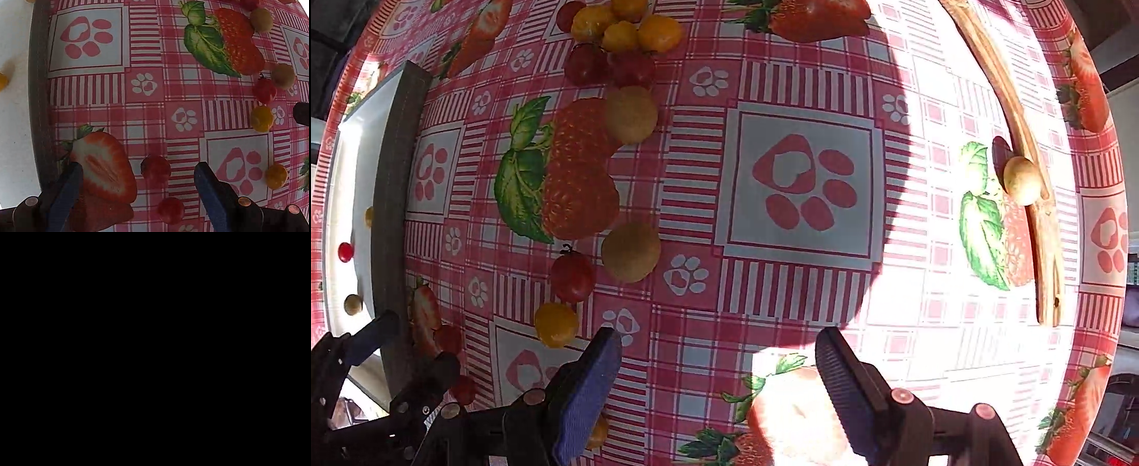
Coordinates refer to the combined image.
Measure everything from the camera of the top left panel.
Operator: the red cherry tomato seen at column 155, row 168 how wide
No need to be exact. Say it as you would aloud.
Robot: One inch
